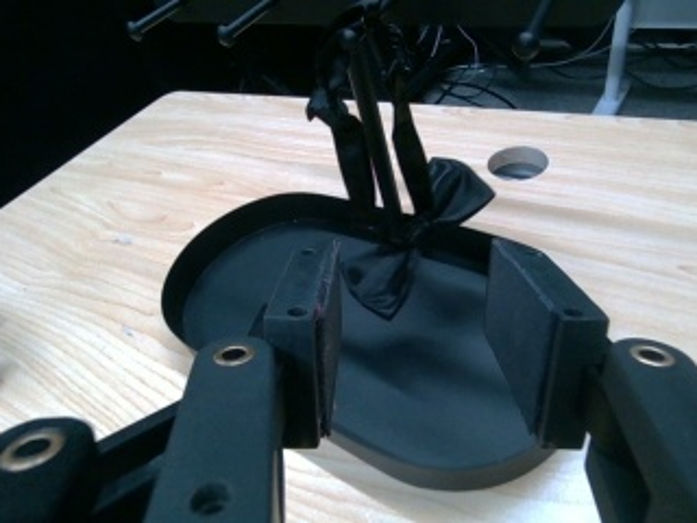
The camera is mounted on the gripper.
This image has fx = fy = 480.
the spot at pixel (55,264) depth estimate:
46.4 centimeters
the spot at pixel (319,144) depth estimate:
50.1 centimeters
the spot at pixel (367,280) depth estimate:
26.4 centimeters
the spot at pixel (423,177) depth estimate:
24.7 centimeters
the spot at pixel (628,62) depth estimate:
169.1 centimeters
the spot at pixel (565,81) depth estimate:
168.6 centimeters
